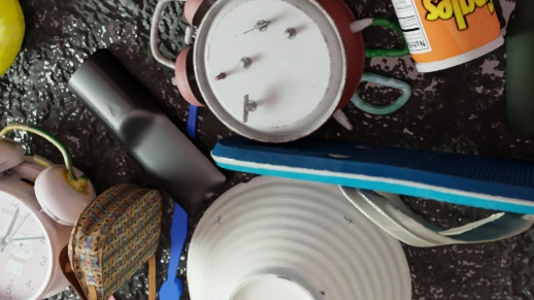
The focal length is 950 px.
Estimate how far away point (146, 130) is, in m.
0.702
